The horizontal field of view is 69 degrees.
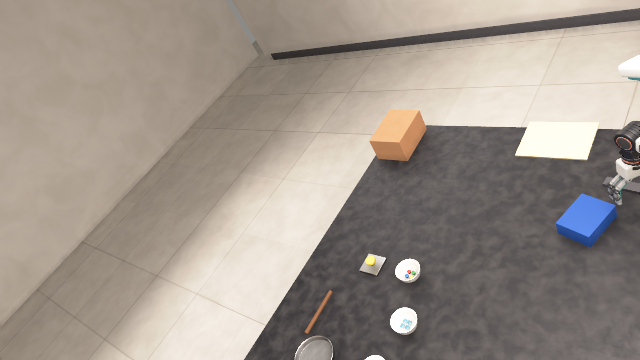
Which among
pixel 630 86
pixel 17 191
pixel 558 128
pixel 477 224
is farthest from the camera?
pixel 17 191

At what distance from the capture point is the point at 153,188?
5.063m

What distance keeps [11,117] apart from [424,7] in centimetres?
401.4

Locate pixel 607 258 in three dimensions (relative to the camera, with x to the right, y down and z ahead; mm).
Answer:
(951, 260, 1541)

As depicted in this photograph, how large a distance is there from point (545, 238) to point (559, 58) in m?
2.412

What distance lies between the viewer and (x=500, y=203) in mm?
1892

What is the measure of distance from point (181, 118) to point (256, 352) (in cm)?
428.2

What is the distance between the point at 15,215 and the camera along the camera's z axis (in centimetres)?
445.7

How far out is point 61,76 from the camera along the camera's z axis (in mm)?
4640

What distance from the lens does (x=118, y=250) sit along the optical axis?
4478mm

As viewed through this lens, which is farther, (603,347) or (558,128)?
(558,128)

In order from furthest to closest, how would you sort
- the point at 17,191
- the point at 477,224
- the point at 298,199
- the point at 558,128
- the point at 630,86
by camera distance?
1. the point at 17,191
2. the point at 298,199
3. the point at 630,86
4. the point at 558,128
5. the point at 477,224

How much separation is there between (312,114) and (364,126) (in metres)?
0.748

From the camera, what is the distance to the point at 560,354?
1.401m

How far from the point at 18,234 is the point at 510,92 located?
4611mm

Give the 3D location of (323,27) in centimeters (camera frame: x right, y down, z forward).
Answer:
(4.0, -173.3, 529.6)

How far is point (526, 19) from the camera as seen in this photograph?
13.063 ft

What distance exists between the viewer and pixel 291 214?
3.685 meters

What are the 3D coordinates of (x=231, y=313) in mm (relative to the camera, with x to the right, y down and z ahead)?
(-611, 922, 3217)

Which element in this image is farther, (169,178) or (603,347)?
(169,178)

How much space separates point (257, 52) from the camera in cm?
657.1

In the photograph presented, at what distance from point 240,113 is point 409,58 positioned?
2032 millimetres

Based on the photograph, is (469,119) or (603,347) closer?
(603,347)
